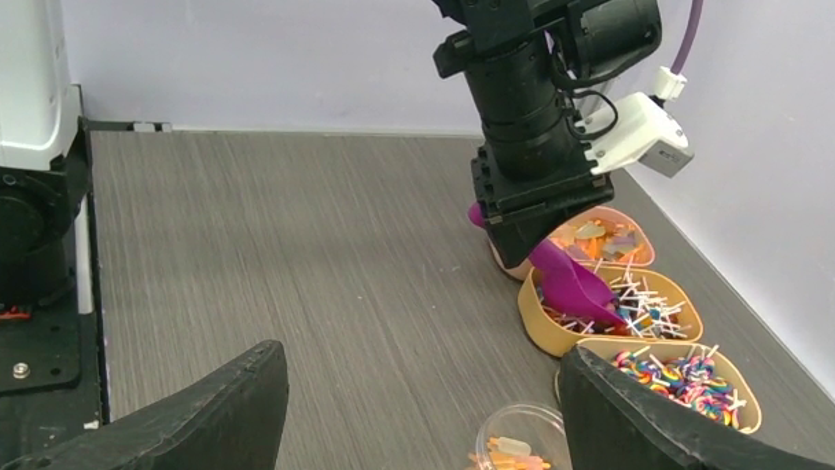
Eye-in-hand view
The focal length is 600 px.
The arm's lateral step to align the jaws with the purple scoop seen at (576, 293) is 5.4in right.
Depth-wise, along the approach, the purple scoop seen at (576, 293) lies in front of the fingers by 10.7in.
